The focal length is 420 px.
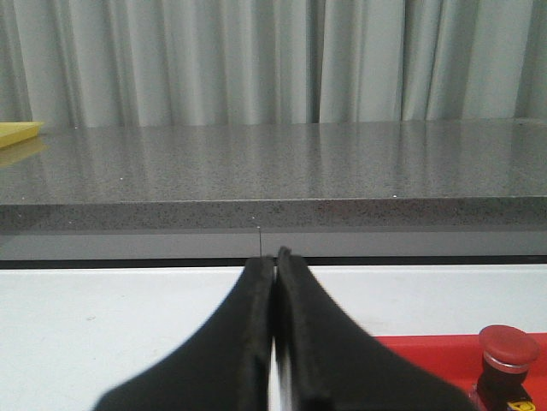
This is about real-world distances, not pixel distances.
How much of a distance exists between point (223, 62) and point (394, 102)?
44.5 cm

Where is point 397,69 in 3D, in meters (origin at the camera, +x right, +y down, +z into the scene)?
(0.304, -0.286, 1.034)

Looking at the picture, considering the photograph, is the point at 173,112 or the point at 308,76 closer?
the point at 308,76

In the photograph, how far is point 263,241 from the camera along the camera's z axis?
0.58m

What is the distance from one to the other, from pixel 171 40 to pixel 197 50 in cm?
8.3

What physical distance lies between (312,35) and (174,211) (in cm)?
66.1

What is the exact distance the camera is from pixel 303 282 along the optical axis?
100 mm

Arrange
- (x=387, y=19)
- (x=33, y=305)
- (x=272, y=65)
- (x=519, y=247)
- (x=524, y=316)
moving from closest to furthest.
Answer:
(x=524, y=316) < (x=33, y=305) < (x=519, y=247) < (x=387, y=19) < (x=272, y=65)

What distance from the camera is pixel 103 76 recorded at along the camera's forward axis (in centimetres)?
109.5

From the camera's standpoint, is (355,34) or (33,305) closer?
(33,305)

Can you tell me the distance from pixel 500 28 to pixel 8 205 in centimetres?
108.7

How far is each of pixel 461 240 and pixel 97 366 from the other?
0.46 metres

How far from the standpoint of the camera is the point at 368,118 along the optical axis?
3.537 ft

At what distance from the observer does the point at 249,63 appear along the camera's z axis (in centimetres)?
102.9

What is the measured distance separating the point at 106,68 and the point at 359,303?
917mm

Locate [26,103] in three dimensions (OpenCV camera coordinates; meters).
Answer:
(-0.650, -0.219, 1.111)

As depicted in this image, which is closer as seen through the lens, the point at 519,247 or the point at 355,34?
the point at 519,247

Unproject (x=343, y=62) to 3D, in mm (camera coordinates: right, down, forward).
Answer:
(172, -311, 1052)

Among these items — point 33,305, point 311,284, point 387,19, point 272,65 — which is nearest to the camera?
point 311,284

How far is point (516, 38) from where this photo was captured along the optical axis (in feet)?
3.32

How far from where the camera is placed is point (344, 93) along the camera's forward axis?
1.08 m

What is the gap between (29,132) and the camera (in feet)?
3.34

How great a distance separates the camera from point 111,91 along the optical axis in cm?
111.6
